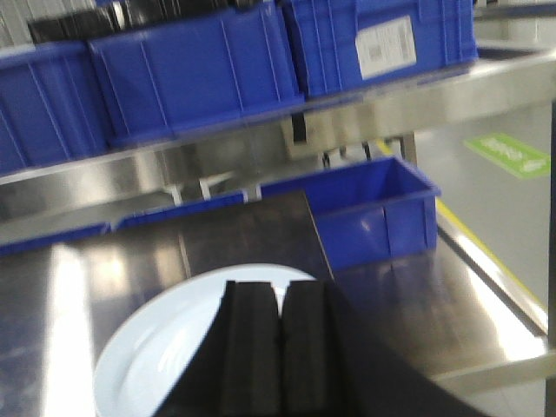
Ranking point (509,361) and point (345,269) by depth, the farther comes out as point (345,269).
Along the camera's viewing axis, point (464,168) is 2537 mm out.
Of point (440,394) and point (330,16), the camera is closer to point (440,394).
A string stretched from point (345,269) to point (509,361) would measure 509 mm.
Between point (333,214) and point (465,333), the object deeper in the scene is point (333,214).
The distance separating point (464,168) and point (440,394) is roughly 2692 mm.
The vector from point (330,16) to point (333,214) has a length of 578 mm.
